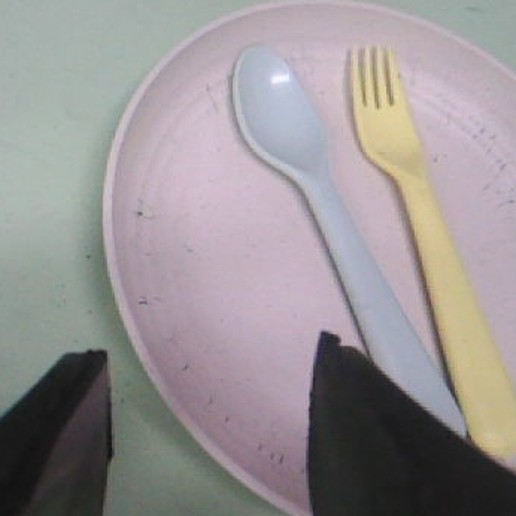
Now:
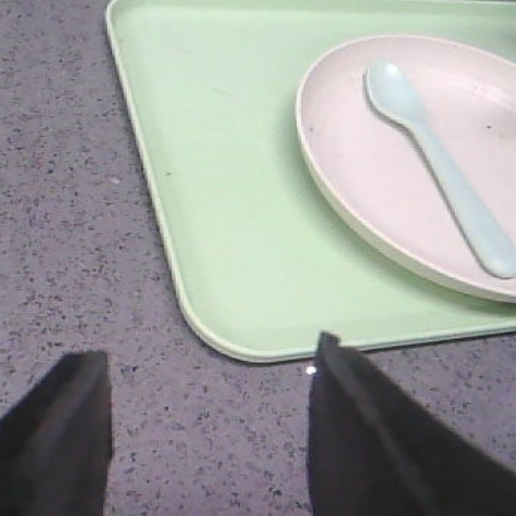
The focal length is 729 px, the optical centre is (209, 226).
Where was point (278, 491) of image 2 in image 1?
out of view
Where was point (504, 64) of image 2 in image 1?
[446, 41]
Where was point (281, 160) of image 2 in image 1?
[91, 276]
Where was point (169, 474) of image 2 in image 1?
out of view
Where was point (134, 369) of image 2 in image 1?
out of view
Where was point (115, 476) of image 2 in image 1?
out of view
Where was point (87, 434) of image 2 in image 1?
on the gripper
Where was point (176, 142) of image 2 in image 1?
out of view
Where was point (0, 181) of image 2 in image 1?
out of view
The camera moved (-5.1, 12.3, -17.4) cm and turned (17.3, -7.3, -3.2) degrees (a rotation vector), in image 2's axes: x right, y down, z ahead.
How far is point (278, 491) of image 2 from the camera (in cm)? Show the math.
In image 1: out of view, so can't triangulate
Estimated depth ≈ 28.4 cm
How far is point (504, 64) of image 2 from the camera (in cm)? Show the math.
In image 1: (446, 41)
Lens distortion: small
With the camera's turn undone = (446, 41) rotated by (-17.3, 7.3, 3.2) degrees = (550, 278)
Shift in y = 278 - 64 = 214 px
Pixels from centre = 278 - 226 = 52 px
Depth = (focal length × move down - pixels from centre × move ahead) / shift = (729 × 12.3 - 52 × (-17.4)) / 214 = (8966.7 - (-904.8)) / 214 = 9871.5 / 214 = 46.1 cm
